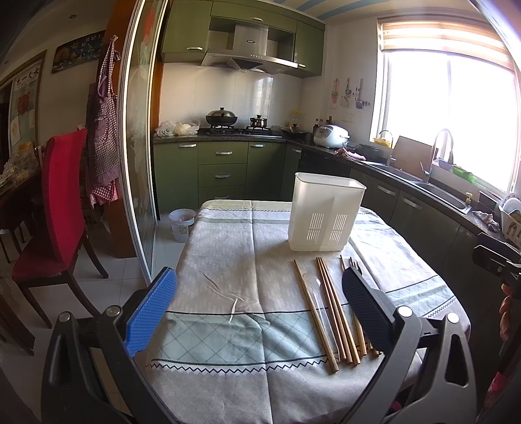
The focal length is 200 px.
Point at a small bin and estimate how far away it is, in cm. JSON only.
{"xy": [326, 202], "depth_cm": 37.0}
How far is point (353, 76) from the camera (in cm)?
153.8
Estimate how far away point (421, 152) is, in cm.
108.6
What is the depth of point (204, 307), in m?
0.275
